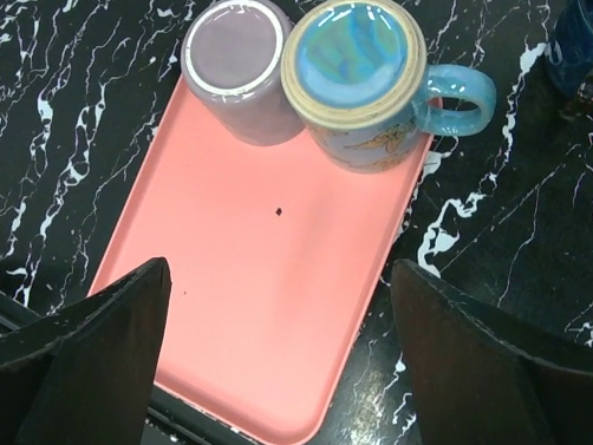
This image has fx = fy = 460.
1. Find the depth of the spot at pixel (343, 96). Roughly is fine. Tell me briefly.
10 in from the camera.
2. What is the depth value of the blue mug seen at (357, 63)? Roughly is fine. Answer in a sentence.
It's roughly 10 in from the lens.
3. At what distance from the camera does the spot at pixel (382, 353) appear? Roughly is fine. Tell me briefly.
Roughly 14 in from the viewpoint.
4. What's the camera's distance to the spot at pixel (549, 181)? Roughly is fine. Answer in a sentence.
That's 13 in.
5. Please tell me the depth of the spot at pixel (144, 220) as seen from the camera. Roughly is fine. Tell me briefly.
Estimated at 16 in.
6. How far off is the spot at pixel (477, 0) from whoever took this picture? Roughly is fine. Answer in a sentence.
The spot at pixel (477, 0) sits about 14 in away.
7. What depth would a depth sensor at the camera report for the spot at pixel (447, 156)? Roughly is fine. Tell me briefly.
Depth: 14 in.
